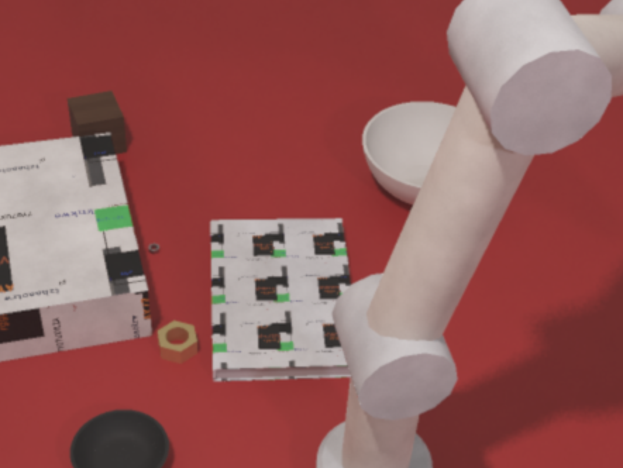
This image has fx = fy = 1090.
spatial distance the bowl @ 119,448 to the nut @ 179,350 (centimetres): 10.6
depth at the box @ 33,251 (centimetres): 97.1
closer one (the nut @ 179,350, point 20,130): nut @ 179,350
point 381,238 distance to camera (centimetres): 109.4
point 296,416 distance from viewpoint (centimetres): 92.7
shallower of point 90,109 and the bowl @ 119,448: bowl @ 119,448
